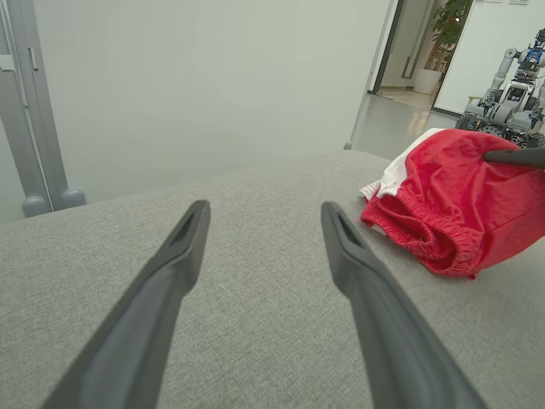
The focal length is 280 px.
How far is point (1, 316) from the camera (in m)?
0.176
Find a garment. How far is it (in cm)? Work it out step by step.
Location: (455, 205)
Endpoints: (409, 146), (509, 258)
Apparent span = sqrt((509 - 409)**2 + (258 - 146)**2) = 150 px
Real span ~ 15.3 cm
Depth = focal length * real span / apparent span = 280 * 15.3 / 150 = 28.6 cm
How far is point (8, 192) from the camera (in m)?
0.493
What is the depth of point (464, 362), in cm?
19.7
